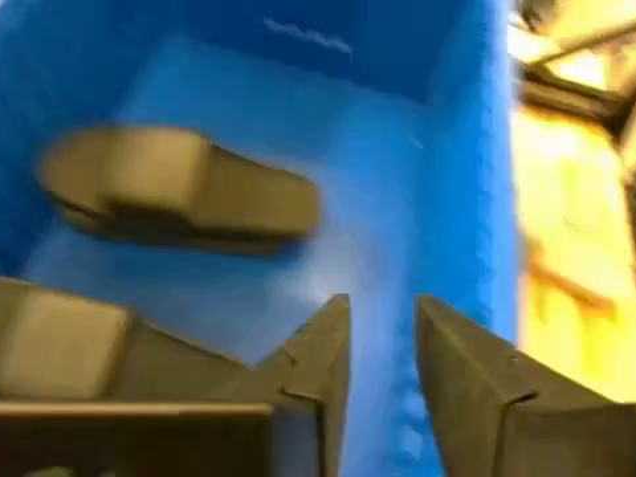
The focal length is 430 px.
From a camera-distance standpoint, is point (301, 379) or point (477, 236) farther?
point (477, 236)

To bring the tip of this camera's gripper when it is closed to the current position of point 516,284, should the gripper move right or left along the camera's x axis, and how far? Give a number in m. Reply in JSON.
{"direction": "right", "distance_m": 0.124}

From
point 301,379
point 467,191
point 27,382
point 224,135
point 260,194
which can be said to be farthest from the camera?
point 224,135

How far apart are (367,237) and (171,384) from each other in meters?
0.28

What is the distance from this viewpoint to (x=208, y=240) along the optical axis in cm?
44.5

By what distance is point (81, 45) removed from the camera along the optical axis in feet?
1.46

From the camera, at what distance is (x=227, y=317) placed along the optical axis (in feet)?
1.49

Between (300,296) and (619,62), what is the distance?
0.64 meters

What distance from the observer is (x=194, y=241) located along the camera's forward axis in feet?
1.49

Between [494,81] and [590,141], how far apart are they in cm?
38.1

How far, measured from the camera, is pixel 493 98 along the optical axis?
37.9 cm

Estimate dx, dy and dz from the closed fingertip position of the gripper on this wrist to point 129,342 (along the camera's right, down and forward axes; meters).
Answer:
(-0.160, 0.058, 0.225)

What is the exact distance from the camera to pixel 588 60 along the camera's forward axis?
0.71m

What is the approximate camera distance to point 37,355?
0.31m

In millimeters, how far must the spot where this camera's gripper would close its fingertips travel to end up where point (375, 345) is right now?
366

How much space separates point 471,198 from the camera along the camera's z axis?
0.37m

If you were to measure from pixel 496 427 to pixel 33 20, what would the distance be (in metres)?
0.46

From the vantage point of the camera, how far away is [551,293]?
0.52 meters

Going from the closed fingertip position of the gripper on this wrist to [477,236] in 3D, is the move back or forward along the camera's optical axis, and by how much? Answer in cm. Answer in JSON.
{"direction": "forward", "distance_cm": 22.2}

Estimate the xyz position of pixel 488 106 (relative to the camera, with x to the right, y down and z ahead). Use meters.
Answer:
(0.156, -0.121, 0.382)

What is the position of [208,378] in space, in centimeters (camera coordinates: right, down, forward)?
(-8.7, 11.3, 35.2)

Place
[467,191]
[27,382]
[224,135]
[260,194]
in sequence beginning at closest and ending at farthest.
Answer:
[27,382]
[467,191]
[260,194]
[224,135]

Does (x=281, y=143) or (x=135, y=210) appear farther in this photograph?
(x=281, y=143)

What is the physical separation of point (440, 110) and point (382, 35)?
124mm

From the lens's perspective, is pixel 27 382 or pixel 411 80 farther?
pixel 411 80

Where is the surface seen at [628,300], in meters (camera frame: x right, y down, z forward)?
(0.406, 0.080, 0.526)

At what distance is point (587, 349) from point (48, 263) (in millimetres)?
607
